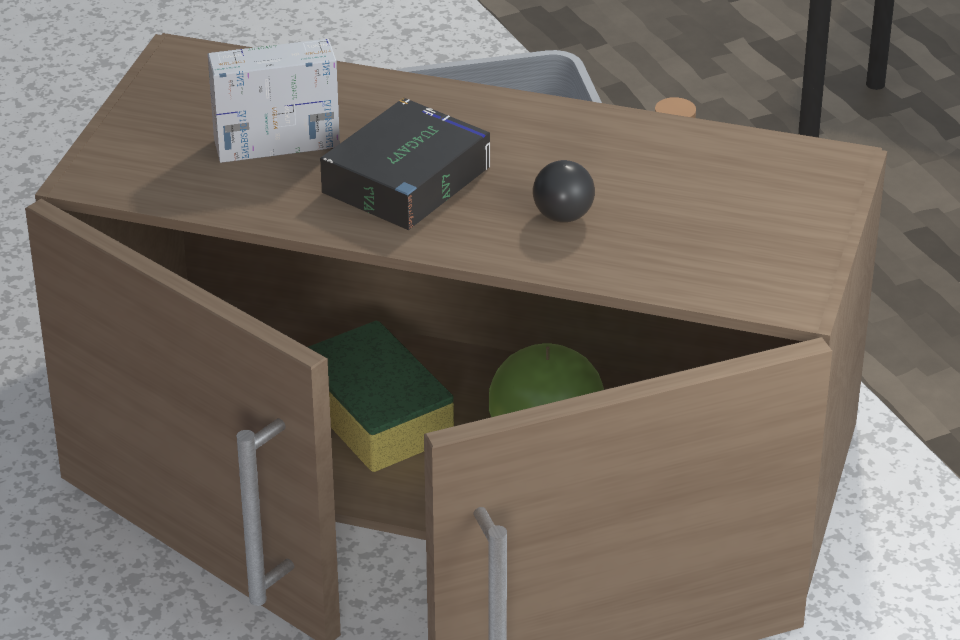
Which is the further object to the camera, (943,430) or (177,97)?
(943,430)

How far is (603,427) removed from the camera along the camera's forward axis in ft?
5.013

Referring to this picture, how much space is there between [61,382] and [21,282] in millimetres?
269

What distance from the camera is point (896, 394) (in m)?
3.285

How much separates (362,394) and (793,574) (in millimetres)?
341

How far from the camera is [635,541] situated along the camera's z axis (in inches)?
62.81

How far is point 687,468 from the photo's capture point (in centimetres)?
157.4

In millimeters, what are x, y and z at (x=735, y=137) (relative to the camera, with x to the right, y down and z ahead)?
(171, -122, 1739)

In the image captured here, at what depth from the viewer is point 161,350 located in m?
1.649

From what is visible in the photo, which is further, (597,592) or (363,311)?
(363,311)

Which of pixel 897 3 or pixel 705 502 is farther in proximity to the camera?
pixel 897 3

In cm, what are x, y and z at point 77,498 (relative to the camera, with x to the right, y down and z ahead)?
(-28.0, 12.4, 180.7)

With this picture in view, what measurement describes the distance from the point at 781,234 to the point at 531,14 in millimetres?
2404

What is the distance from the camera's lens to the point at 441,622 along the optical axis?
5.170 ft

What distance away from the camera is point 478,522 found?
5.003 ft

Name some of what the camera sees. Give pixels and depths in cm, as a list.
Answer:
- box (274, 100): 169.5 cm

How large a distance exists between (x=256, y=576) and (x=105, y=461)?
18.4 cm

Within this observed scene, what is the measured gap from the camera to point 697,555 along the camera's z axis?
1623 millimetres
